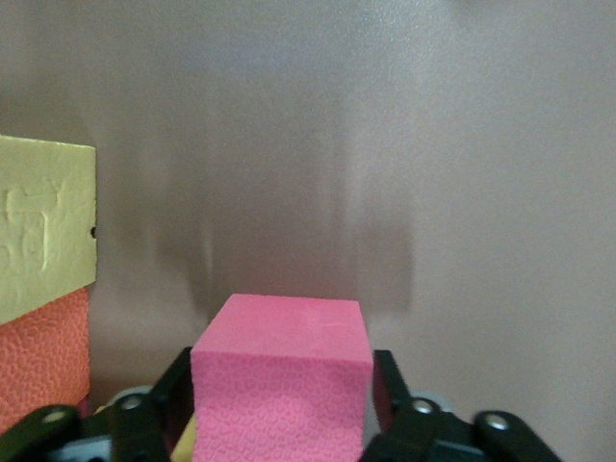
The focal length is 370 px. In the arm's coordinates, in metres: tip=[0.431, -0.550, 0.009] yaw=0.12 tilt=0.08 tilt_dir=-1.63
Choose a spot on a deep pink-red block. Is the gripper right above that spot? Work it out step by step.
Deep pink-red block: pixel (279, 366)
Spot straight below the gripper: (287, 376)
Gap right in the picture: about 0.001 m
Gap up in the picture: about 0.023 m
Picture right, in the arm's axes = (cos(yaw), sin(yaw)) = (cos(0.12), sin(0.12)) = (0.993, 0.120)
Picture up, in the arm's axes = (-sin(yaw), cos(yaw)) = (-0.120, 0.993)
Move = gap right * picture right + gap up * picture up = 0.001 * (0.993, 0.120) + 0.023 * (-0.120, 0.993) = (-0.002, 0.023) m
Goal = tip + move = (0.431, -0.550) + (-0.002, 0.023) = (0.429, -0.527) m
Distance to move = sqrt((-0.002)^2 + 0.023^2) = 0.023 m
Lined up (within 0.02 m)? 0.023 >= 0.02, so no
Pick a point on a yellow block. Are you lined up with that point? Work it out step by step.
Yellow block: pixel (43, 226)
Spot straight below the gripper: (287, 376)
Gap right in the picture: about -0.088 m
Gap up in the picture: about 0.071 m
Picture right, in the arm's axes = (cos(yaw), sin(yaw)) = (cos(0.12), sin(0.12)) = (0.993, 0.120)
Picture up, in the arm's axes = (-sin(yaw), cos(yaw)) = (-0.120, 0.993)
Move = gap right * picture right + gap up * picture up = -0.088 * (0.993, 0.120) + 0.071 * (-0.120, 0.993) = (-0.096, 0.060) m
Goal = tip + move = (0.431, -0.550) + (-0.096, 0.060) = (0.335, -0.490) m
Distance to move = sqrt((-0.096)^2 + 0.060^2) = 0.113 m
Lined up (within 0.02 m)? 0.113 >= 0.02, so no
